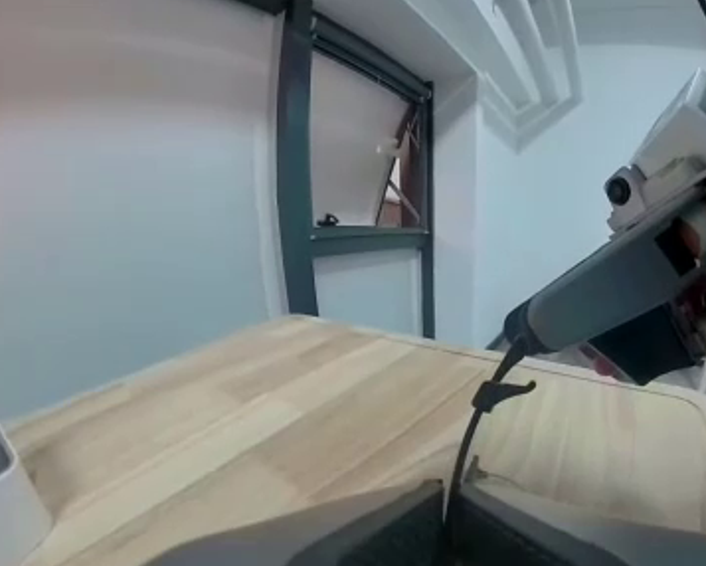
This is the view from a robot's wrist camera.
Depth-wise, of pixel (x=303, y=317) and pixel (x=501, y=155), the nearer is pixel (x=303, y=317).
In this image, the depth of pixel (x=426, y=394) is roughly 0.30 metres.
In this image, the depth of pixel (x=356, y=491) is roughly 0.18 metres.
